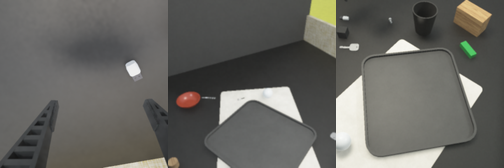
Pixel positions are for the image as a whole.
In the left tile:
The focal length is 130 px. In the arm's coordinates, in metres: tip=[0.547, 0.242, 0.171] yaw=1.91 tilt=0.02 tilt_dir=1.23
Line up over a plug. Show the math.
Plug: at (134, 70)
Going straight down, the gripper lands at: (94, 58)
Error right in the image ~ 0.050 m
Error up in the image ~ -0.015 m
Image right, in the arm's axes = (cos(yaw), sin(yaw)) = (cos(1.91), sin(1.91)) = (-0.333, 0.943)
Image up, in the arm's axes = (-sin(yaw), cos(yaw)) = (-0.943, -0.333)
Move = error right * image right + error up * image up = 0.050 * (-0.333, 0.943) + (-0.015) * (-0.943, -0.333) = (-0.003, 0.052) m
Goal = tip + move = (0.547, 0.242) + (-0.003, 0.052) = (0.544, 0.294) m
Distance to move = sqrt((-0.003)**2 + 0.052**2) = 0.052 m
Lined up to begin with (within 0.02 m)? 0.052 >= 0.02, so no
